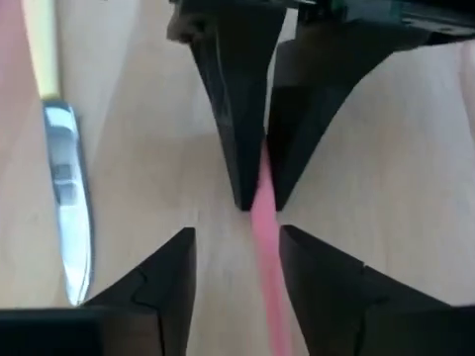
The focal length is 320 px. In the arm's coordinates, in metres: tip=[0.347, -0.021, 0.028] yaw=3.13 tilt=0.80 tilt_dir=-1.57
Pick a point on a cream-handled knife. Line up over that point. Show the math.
Cream-handled knife: pixel (65, 158)
Going straight down, the gripper lands at: (230, 258)
Offset right in the image: about -0.079 m
Offset up in the image: about 0.047 m
Image right, in the arm's axes = (cos(yaw), sin(yaw)) = (cos(3.13), sin(3.13)) = (-1.000, 0.012)
Image up, in the arm's axes = (-sin(yaw), cos(yaw)) = (-0.012, -1.000)
Move = offset right * image right + offset up * image up = -0.079 * (-1.000, 0.012) + 0.047 * (-0.012, -1.000) = (0.078, -0.048) m
New position = tip + move = (0.347, -0.021) + (0.078, -0.048) = (0.425, -0.069) m
Length of the move = sqrt(0.078^2 + (-0.048)^2) = 0.092 m
Already lined up (within 0.02 m)? 0.092 >= 0.02, so no
